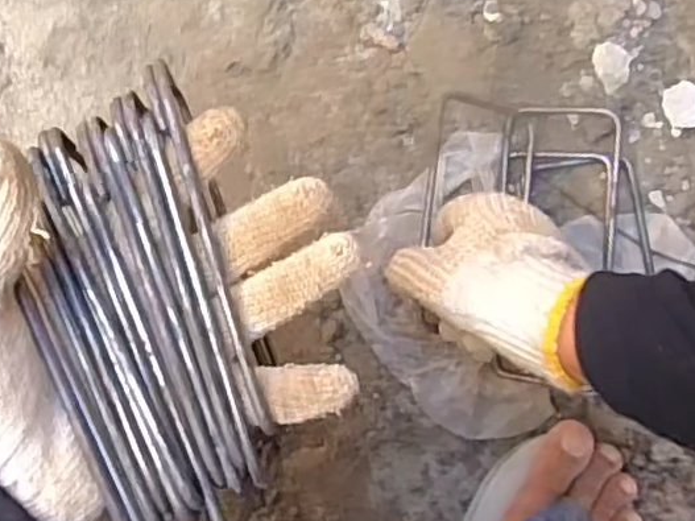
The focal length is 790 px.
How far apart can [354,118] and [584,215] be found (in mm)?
162

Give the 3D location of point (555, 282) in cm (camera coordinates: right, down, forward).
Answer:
(9.3, 0.8, 36.7)

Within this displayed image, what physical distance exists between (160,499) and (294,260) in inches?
3.73

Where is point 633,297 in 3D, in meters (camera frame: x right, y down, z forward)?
(0.117, 0.013, 0.337)

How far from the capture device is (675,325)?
32.1 cm

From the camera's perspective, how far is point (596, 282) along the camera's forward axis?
35.5 centimetres

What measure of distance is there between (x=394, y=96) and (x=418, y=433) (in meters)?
0.224

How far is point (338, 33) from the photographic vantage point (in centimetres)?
52.2

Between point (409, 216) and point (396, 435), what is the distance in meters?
0.145

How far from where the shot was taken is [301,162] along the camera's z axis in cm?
53.2

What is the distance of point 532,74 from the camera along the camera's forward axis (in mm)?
513

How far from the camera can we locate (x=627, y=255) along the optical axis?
0.507m

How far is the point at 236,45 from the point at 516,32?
0.185 m

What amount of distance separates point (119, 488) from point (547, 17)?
391mm

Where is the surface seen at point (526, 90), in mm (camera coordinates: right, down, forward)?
(117, -113, 516)

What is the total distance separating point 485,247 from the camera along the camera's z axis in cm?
39.1

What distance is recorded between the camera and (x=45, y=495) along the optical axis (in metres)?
0.261

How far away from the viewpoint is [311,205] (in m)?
0.295
